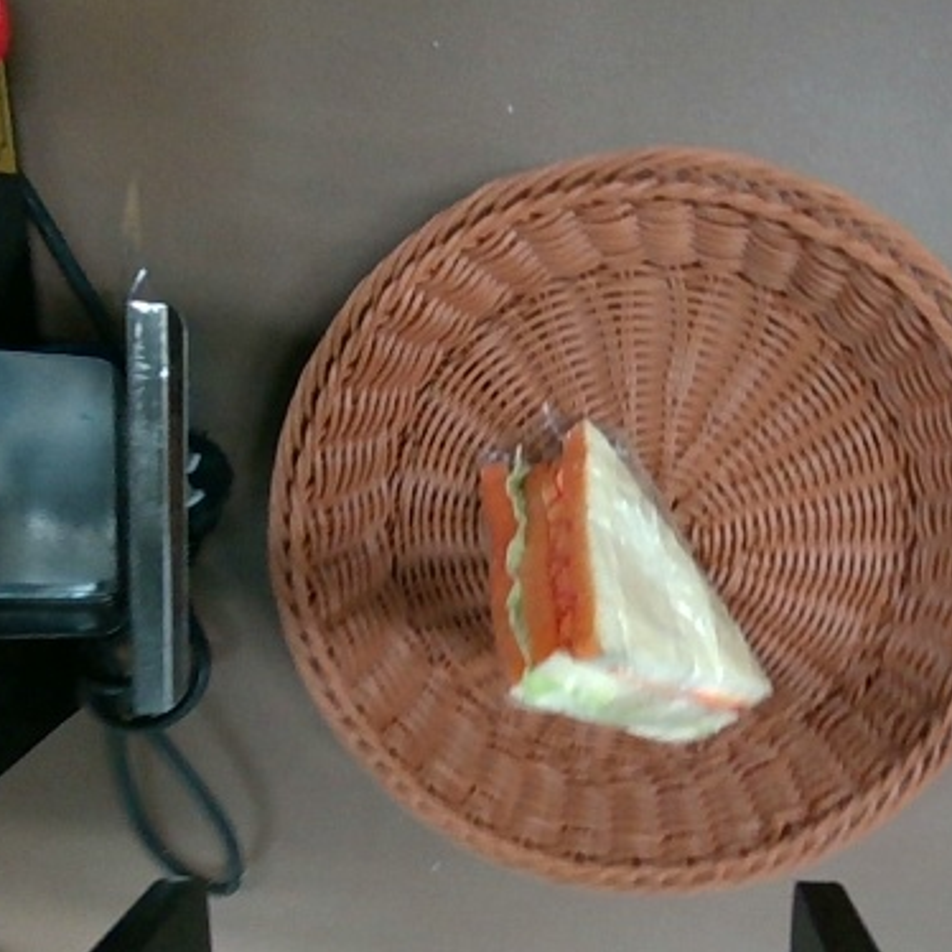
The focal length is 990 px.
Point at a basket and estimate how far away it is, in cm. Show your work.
Location: (882, 413)
Edge pixels: (655, 151), (655, 889)
Apparent size = 889 − 151 = 738 px
Real size ≈ 28.9 cm
Depth = focal length × real size ÷ apparent size = 990 × 28.9 ÷ 738 = 38.8 cm
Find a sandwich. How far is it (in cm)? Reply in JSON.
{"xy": [614, 594], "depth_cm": 31.8}
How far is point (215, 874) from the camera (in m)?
0.491
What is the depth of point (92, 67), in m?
0.378
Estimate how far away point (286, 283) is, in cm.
40.0
